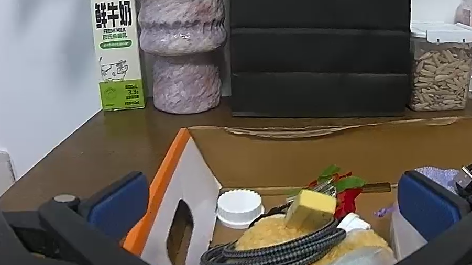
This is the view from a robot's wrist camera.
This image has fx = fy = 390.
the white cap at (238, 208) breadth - 39 mm
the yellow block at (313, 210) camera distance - 203 mm
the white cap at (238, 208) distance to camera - 312 mm
